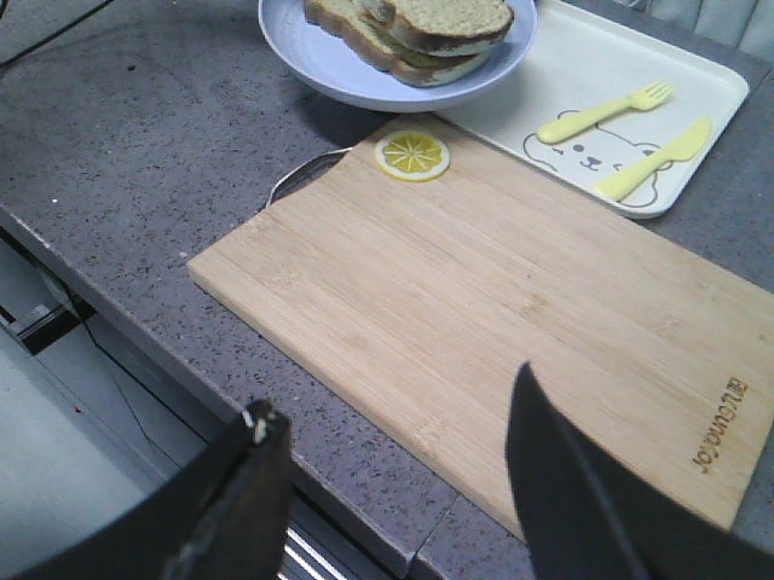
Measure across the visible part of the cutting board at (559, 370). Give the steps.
Physical size ≈ 32.8 cm
Opposite edges: (258, 215), (752, 470)
Size in the image = sqrt((752 - 258)^2 + (470 - 215)^2) = 556 px
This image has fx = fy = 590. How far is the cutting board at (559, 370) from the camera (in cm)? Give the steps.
Distance from the camera = focal length * physical size / size in the image = 590 * 32.8 / 556 = 34.8 cm
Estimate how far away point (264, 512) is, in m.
0.098
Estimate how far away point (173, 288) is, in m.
0.384
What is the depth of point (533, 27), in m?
0.489
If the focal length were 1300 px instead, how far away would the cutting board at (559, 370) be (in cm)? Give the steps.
Distance from the camera = focal length * physical size / size in the image = 1300 * 32.8 / 556 = 76.7 cm
